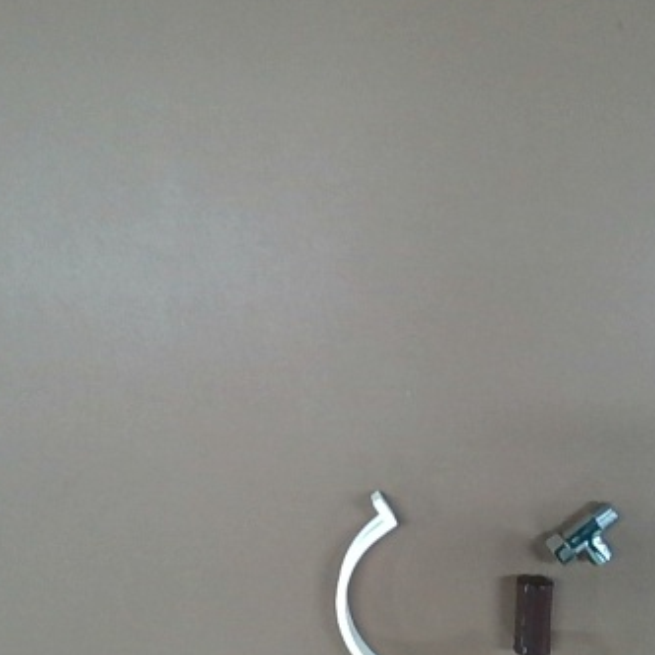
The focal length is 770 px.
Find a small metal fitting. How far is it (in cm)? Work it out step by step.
Location: (579, 539)
Opposite edges: (581, 556), (584, 509)
Size in pixels = √((584 - 581)² + (556 - 509)²) = 47 px
True size ≈ 3.9 cm
Distance = focal length · true size / size in pixels = 770 · 3.9 / 47 = 63.9 cm
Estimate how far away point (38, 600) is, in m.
0.651
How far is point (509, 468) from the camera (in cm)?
61.9
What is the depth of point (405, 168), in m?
0.592
